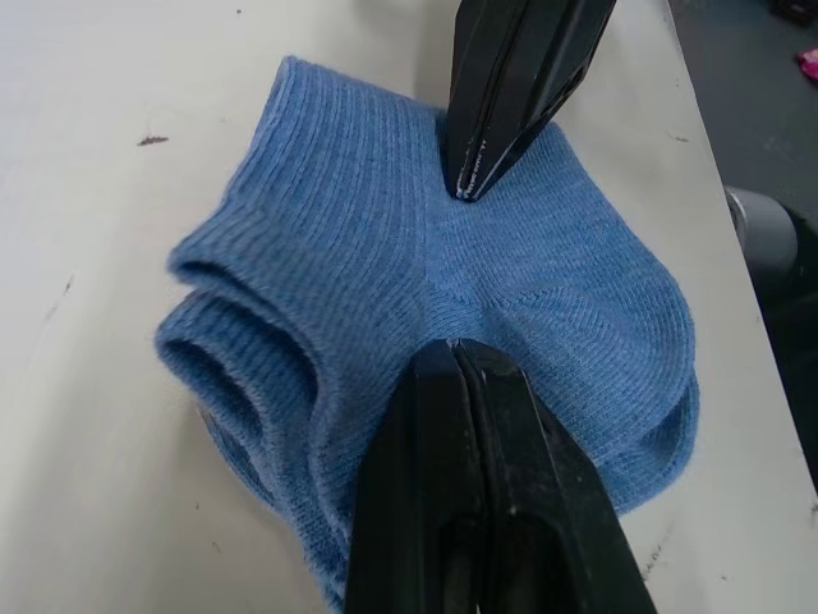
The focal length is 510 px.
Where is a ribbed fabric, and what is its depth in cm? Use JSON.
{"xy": [336, 259], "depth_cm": 8.8}
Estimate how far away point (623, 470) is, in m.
0.089
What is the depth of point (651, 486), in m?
0.089
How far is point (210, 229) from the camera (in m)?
0.072
